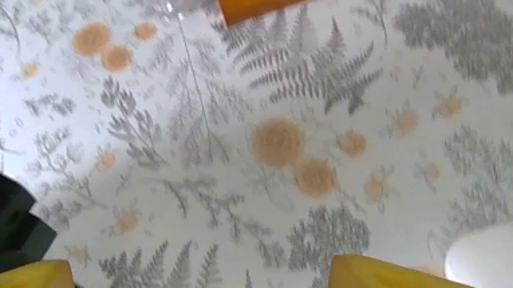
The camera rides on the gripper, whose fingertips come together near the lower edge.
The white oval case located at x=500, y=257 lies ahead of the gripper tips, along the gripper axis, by 166 mm.
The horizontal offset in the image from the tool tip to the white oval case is 182 mm right.
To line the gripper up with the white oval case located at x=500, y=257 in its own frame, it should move 182 mm right and 153 mm down.
